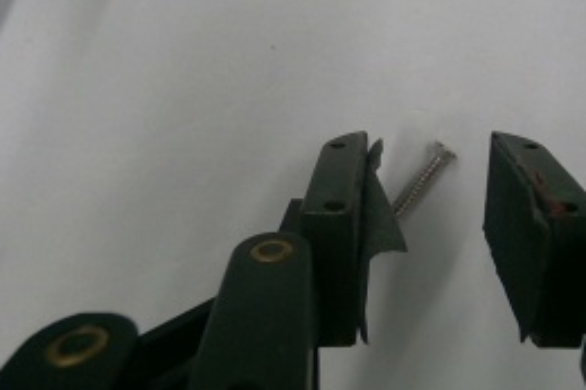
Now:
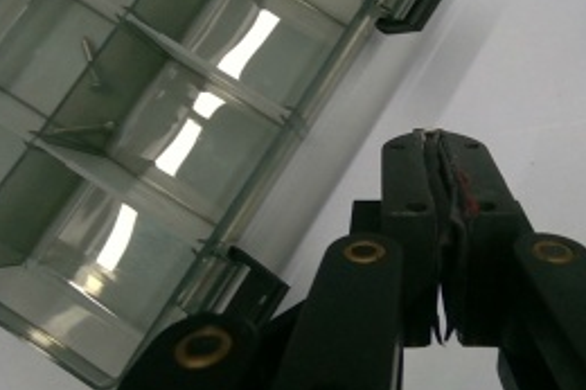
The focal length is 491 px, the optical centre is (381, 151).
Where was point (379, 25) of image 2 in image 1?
out of view
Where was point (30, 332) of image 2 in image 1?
out of view
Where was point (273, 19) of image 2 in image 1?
out of view
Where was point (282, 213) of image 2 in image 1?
out of view
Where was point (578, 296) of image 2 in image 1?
on the gripper
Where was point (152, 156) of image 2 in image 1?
out of view
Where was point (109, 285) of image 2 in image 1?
out of view
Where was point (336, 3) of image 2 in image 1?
out of view
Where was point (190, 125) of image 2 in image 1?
out of view
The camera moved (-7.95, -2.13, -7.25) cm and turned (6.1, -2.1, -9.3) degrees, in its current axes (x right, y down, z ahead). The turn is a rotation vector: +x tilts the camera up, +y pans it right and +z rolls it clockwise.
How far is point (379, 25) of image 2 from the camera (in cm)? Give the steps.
In image 1: out of view, so can't triangulate
Depth by eye: about 17.4 cm
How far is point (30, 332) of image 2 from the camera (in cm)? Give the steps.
In image 1: out of view, so can't triangulate
Depth by eye: about 14.6 cm
